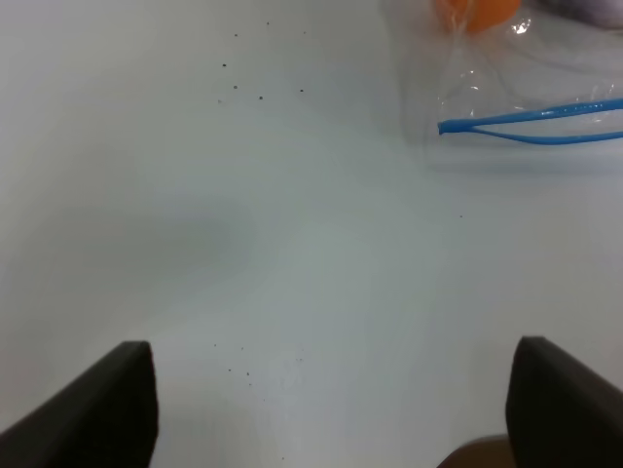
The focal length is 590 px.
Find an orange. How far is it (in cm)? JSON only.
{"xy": [479, 15], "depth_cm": 35.3}
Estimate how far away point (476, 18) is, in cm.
35.4
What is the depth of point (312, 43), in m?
0.359
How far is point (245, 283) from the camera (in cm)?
32.5
